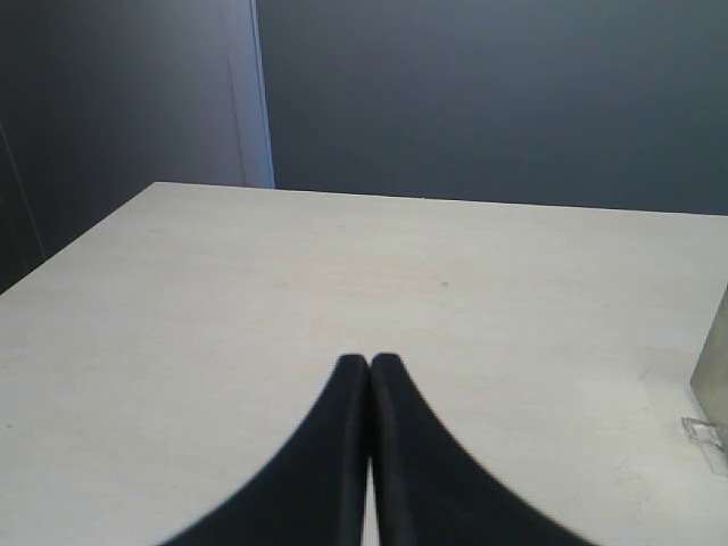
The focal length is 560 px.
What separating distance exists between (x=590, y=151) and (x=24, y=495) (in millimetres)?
914

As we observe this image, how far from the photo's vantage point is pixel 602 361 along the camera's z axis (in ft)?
1.442

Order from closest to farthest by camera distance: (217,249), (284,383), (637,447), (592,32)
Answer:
(637,447), (284,383), (217,249), (592,32)

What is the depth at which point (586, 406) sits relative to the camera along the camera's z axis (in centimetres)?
39.5

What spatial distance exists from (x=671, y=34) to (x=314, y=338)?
0.740m

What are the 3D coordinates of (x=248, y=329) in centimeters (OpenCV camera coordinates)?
(-9.7, 7.0, 47.9)

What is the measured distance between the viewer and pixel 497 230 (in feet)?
2.087

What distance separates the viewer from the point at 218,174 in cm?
108.8

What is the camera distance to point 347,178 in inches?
41.57

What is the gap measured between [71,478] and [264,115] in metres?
0.774

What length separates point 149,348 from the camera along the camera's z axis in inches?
18.06

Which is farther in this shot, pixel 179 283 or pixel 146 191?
pixel 146 191

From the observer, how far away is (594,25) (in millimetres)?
855

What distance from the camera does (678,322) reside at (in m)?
0.485

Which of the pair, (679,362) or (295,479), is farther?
(679,362)

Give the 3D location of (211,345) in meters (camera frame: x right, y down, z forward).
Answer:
(-0.124, 0.080, 0.460)

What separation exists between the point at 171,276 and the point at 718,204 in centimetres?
89.8

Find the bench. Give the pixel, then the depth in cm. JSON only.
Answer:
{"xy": [228, 296], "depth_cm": 52.7}
